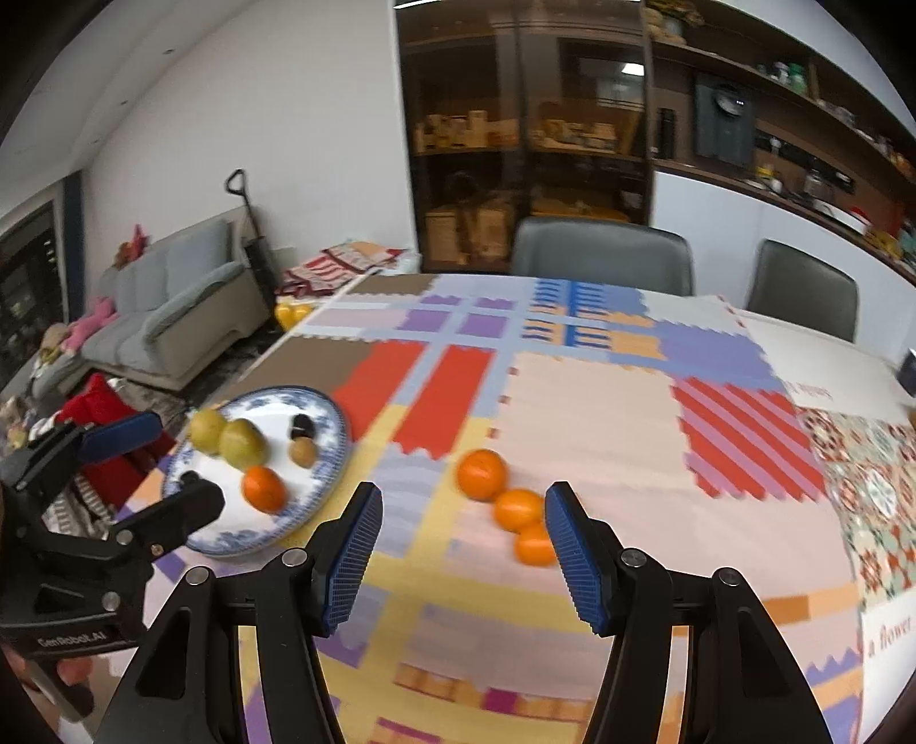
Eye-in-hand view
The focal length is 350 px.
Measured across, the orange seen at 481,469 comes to 38 mm.
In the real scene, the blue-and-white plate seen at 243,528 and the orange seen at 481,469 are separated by 203 mm, point to point.
